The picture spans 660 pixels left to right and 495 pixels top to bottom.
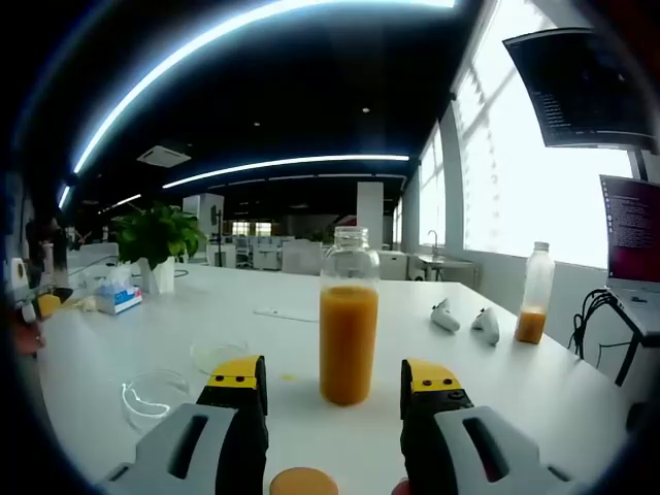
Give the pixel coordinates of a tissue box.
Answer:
(117, 297)

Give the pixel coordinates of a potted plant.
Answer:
(155, 237)

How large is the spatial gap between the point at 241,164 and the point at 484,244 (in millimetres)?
4642

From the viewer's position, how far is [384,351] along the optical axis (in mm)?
365

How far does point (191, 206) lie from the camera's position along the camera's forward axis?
4.35m

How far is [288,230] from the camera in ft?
16.02

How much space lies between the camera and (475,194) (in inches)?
64.91

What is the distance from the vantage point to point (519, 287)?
963 millimetres

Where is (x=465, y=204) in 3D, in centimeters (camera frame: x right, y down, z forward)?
(126.5, -49.9, 189.4)

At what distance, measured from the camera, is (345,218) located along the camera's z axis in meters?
4.97

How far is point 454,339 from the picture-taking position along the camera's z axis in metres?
0.39

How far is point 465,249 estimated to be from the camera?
187.6 centimetres

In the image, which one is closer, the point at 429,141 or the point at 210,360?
the point at 210,360

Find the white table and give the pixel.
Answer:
(516, 392)

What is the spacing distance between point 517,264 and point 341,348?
1.34 meters

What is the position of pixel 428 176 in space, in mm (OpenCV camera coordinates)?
(1544, -1346, 3405)

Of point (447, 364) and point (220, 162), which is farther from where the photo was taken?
point (220, 162)

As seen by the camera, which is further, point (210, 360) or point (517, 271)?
point (517, 271)

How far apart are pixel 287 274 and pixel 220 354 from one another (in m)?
0.76

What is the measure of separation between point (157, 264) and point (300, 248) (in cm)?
224.8
